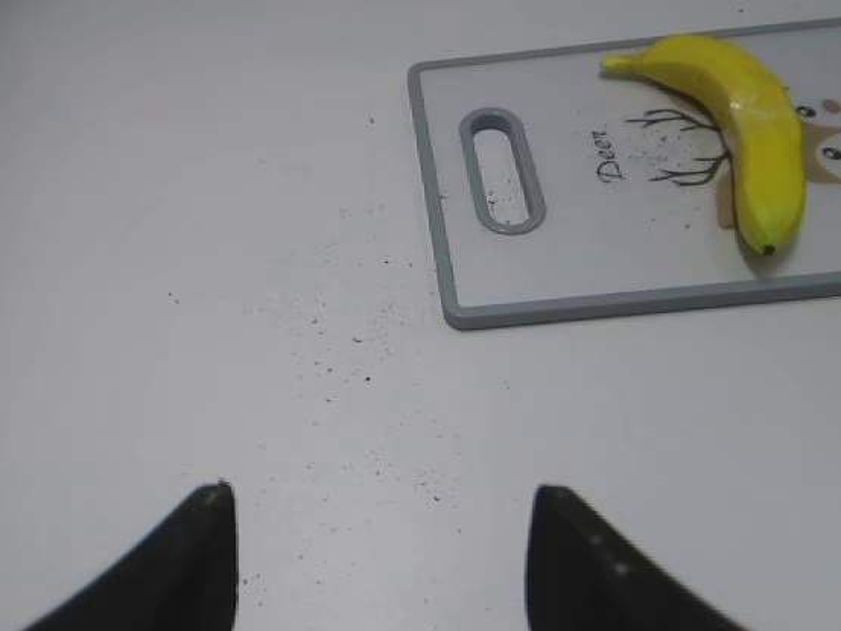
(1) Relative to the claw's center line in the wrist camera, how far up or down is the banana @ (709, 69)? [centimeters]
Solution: up: 6.8
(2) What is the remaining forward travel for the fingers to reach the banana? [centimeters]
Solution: 37.9
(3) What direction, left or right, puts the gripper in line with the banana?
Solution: right
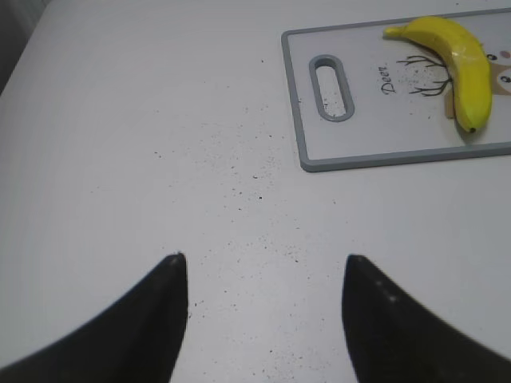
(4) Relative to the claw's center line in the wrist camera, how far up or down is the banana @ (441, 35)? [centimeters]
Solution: up: 6.9
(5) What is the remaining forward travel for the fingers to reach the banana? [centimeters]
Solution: 37.6
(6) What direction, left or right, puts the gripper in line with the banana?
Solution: right
